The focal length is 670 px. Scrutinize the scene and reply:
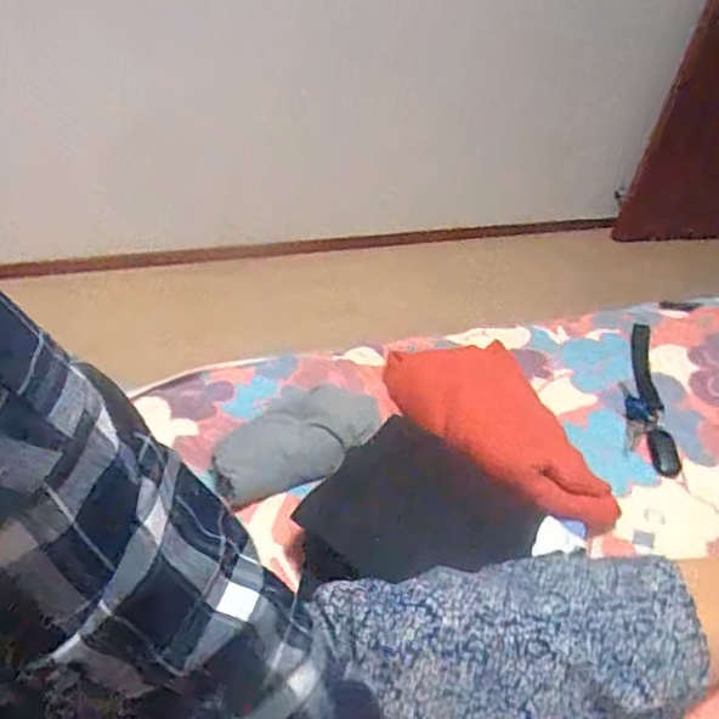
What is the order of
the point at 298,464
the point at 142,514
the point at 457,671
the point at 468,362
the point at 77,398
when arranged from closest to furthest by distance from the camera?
the point at 77,398 → the point at 142,514 → the point at 457,671 → the point at 298,464 → the point at 468,362

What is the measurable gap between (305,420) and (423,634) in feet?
0.952

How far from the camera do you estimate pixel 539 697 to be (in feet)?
1.483

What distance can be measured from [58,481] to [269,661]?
0.148m

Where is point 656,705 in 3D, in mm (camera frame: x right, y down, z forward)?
(216, 252, 492)

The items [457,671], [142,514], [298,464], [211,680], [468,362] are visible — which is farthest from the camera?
[468,362]

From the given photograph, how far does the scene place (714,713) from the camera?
0.543 meters

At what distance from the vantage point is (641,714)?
0.491m

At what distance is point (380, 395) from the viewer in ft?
2.527

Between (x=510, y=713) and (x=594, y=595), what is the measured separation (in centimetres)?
11.8

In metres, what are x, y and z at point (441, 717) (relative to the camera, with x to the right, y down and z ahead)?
(0.052, 0.227, 0.428)

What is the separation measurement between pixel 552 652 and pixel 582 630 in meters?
0.039

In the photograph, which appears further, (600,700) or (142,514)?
(600,700)

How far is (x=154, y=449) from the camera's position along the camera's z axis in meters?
0.280

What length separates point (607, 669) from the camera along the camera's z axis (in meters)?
0.484

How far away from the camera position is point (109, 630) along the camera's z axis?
26.1cm

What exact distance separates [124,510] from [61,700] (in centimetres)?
18.1

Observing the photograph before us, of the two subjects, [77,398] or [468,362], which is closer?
[77,398]

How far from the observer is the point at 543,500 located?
611 millimetres

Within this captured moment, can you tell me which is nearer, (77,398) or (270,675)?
(77,398)

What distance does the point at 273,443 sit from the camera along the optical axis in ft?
2.235

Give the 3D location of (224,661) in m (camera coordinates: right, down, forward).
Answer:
(-0.064, 0.143, 0.320)

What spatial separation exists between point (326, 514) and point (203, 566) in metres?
0.316
